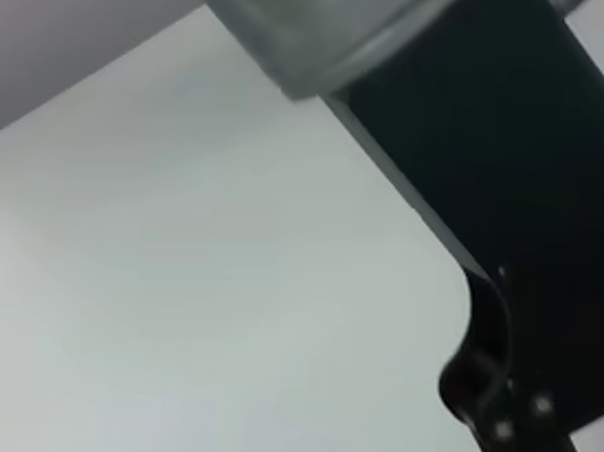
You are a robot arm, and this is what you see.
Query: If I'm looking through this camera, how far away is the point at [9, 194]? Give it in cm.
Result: 68.4 cm.
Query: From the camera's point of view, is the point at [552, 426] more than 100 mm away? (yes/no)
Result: yes
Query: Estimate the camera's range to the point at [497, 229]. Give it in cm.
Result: 23.6 cm, roughly.
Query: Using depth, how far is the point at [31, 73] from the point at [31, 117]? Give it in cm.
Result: Estimated: 5.2 cm.
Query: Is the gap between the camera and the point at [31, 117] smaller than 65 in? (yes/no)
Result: yes
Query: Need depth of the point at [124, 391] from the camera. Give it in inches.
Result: Depth: 20.5 in.
